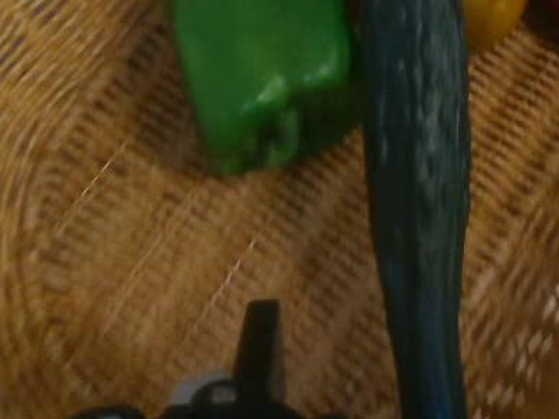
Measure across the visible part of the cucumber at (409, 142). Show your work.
Real span ≈ 3.1 cm
Edges: (365, 146), (468, 137)
Span in pixels = √((468 − 365)² + (146 − 137)²) = 103 px
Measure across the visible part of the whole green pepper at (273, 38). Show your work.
Real span ≈ 5.7 cm
Edges: (182, 65), (345, 18)
Span in pixels = √((345 − 182)² + (65 − 18)²) = 170 px
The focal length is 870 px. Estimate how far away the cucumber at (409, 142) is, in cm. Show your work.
Depth = focal length × real span / span in pixels = 870 × 3.1 / 103 = 26.2 cm
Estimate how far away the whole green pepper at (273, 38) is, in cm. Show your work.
Depth = focal length × real span / span in pixels = 870 × 5.7 / 170 = 29.2 cm
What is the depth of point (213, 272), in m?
0.32
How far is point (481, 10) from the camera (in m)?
0.32
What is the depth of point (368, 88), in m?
0.26
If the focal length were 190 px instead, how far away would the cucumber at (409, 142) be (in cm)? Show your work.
Depth = focal length × real span / span in pixels = 190 × 3.1 / 103 = 5.7 cm
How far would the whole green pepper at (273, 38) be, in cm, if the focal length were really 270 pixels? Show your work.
Depth = focal length × real span / span in pixels = 270 × 5.7 / 170 = 9.1 cm
